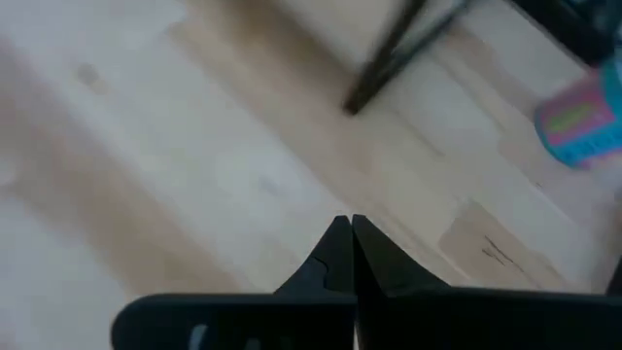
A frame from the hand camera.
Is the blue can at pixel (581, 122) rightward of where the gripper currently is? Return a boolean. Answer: true
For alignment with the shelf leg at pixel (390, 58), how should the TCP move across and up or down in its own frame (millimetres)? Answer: 36 mm right / 55 mm up
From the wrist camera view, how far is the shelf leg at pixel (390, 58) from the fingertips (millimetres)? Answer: 128 mm
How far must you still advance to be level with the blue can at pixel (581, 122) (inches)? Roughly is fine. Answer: 4 in
